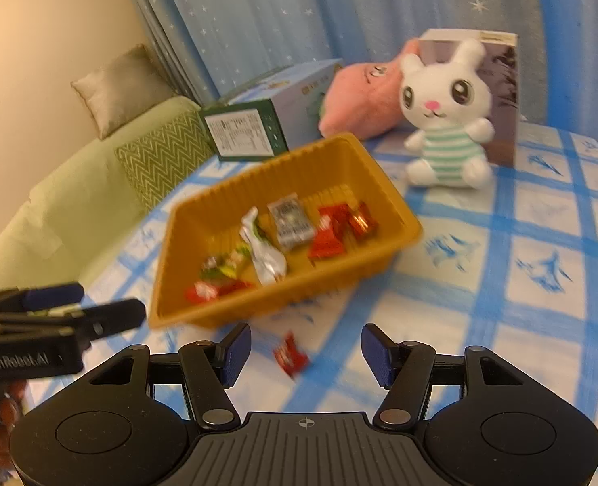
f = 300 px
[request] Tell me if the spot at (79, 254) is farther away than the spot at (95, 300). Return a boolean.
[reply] true
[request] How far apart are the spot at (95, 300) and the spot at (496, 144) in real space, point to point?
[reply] 682 millimeters
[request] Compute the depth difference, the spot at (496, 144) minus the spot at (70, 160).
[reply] -732 millimeters
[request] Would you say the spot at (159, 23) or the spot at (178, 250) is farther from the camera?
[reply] the spot at (159, 23)
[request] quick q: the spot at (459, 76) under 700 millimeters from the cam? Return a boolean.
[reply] true
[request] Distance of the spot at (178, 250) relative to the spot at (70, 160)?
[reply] 1230 millimeters
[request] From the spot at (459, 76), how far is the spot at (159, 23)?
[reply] 1460 millimeters
